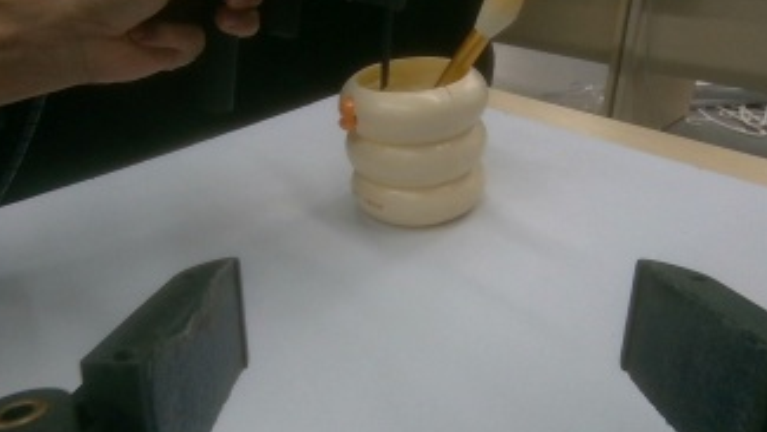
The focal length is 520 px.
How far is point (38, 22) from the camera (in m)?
0.258
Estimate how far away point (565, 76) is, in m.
2.362
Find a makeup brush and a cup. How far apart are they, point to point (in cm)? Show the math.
Makeup brush: at (503, 1), depth ≈ 31.6 cm
Cup: at (416, 138), depth ≈ 32.7 cm
Gap across the image ≈ 9.8 cm
Depth gap = 32.7 − 31.6 = 1.1 cm
Distance = √(gap across the image² + depth gap²) = √(9.8² + 1.1²) = 9.9 cm
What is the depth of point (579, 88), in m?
2.265
